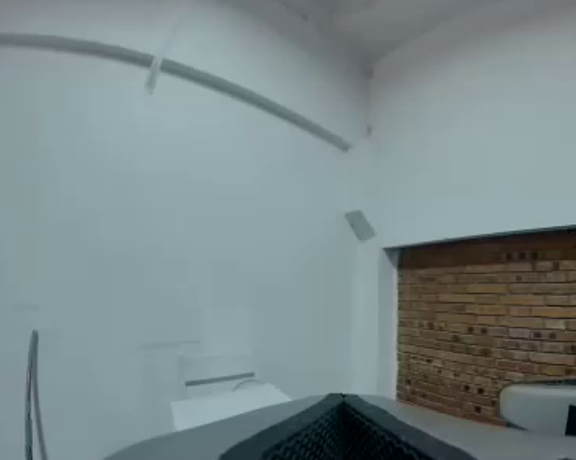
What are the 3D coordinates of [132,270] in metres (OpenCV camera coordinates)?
(-0.596, 0.128, 0.839)

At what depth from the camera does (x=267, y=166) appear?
125.1cm

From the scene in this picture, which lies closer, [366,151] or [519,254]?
[519,254]

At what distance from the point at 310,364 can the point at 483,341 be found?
976 millimetres

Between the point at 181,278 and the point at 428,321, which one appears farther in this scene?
the point at 428,321

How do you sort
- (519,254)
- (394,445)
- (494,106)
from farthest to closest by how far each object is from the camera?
(494,106)
(519,254)
(394,445)

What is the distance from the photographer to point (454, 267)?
1.123m

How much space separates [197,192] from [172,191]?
10.4cm

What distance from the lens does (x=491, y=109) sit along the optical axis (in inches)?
38.07

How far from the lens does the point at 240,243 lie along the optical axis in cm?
109.0

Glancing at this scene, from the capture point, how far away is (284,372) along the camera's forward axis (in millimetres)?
1041

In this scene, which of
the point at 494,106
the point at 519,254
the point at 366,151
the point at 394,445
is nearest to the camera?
the point at 394,445

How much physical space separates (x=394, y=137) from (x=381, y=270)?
0.919m

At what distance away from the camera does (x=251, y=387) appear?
0.877 m

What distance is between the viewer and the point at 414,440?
4.7 cm

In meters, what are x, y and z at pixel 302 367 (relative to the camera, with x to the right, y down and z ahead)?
(0.056, 0.723, 1.099)

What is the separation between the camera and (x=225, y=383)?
0.879m

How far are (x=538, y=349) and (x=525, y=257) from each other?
0.477m

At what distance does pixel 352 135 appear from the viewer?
1.595 metres

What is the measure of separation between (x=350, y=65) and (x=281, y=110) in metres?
0.952

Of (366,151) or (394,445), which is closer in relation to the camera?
(394,445)

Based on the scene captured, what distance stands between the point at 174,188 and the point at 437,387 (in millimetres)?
1741

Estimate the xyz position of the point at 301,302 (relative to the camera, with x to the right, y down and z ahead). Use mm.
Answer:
(62, 378, 1185)
